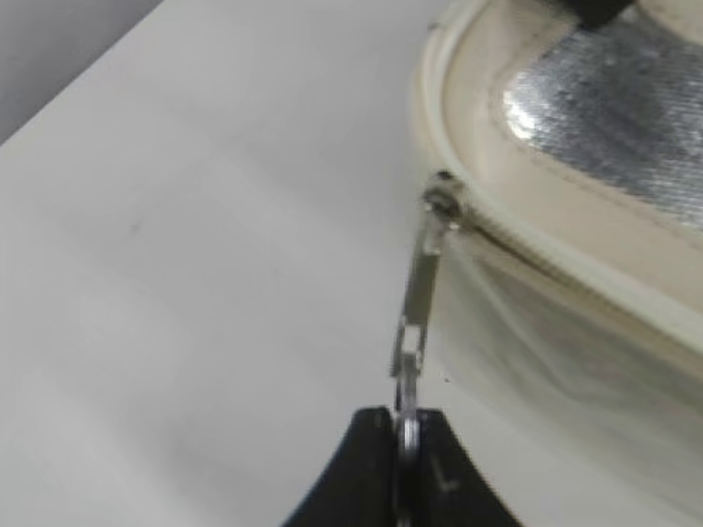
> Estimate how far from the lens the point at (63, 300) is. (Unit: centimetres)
18.9 centimetres
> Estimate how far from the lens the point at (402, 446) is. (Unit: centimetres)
10.5 centimetres
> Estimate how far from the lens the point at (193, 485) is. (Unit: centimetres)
16.8 centimetres
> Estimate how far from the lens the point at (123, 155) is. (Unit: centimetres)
20.9 centimetres
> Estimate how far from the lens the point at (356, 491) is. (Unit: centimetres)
8.8 centimetres
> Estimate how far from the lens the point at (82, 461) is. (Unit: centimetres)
17.2 centimetres
